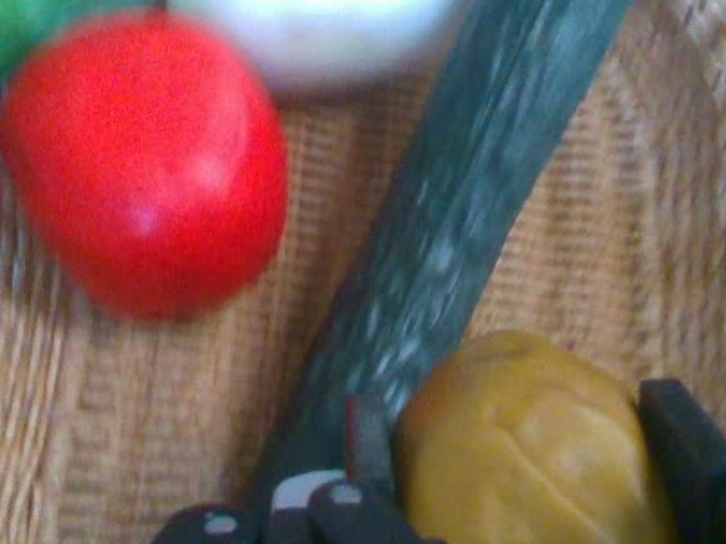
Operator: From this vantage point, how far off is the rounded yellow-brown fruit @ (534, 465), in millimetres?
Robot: 156mm
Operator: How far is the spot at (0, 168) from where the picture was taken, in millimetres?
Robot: 301mm
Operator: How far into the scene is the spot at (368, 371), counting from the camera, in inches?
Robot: 10.6in
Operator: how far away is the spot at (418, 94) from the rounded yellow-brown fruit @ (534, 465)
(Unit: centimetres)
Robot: 20.3cm
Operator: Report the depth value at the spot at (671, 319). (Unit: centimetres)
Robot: 32.4cm
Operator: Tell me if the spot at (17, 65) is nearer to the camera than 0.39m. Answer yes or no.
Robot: yes
